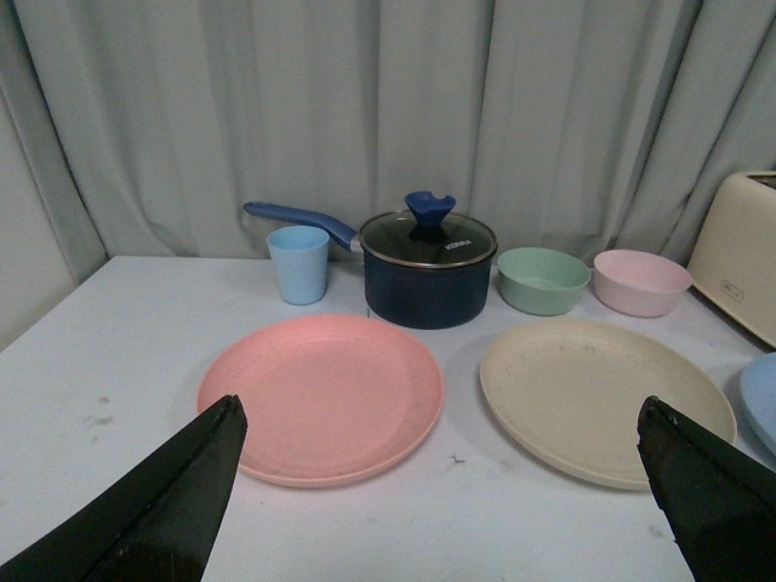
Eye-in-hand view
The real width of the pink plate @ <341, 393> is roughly 22 cm.
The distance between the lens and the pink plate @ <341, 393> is 48 cm.
